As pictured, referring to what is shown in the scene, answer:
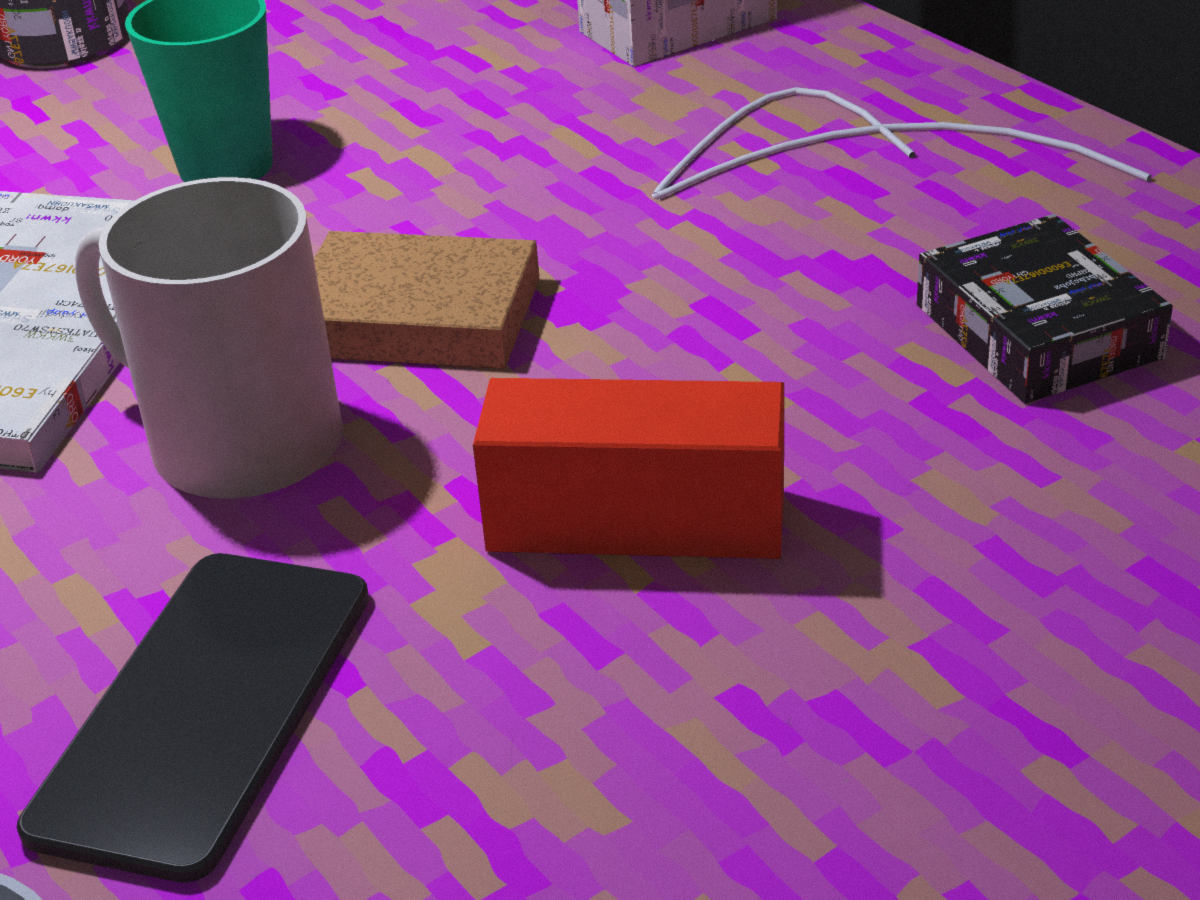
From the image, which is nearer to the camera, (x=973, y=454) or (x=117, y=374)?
(x=973, y=454)

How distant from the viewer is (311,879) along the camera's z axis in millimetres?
627

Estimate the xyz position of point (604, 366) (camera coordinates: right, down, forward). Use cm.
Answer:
(0.2, -3.7, 85.3)

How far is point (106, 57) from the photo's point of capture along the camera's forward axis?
1139mm

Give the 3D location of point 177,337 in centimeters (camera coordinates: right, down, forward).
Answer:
(-16.5, -4.4, 74.4)

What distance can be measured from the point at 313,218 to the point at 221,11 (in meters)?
0.127

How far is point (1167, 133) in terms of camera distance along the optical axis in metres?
1.144

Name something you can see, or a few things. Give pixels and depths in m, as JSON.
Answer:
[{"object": "phone", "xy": [195, 719], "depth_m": 0.678}, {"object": "box", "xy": [425, 297], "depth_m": 0.865}]

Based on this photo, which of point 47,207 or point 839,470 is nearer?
point 839,470

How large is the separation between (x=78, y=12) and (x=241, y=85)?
204 mm

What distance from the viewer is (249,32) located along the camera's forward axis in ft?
3.129

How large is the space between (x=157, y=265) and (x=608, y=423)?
0.214 metres

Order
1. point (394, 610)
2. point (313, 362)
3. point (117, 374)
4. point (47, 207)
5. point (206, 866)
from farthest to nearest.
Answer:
point (47, 207), point (117, 374), point (313, 362), point (394, 610), point (206, 866)

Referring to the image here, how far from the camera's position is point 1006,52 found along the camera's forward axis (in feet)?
4.030

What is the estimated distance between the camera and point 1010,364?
32.00 inches

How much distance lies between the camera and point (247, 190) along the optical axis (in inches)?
31.15

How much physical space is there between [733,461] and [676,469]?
0.072 ft

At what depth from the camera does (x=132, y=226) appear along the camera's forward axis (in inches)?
30.74
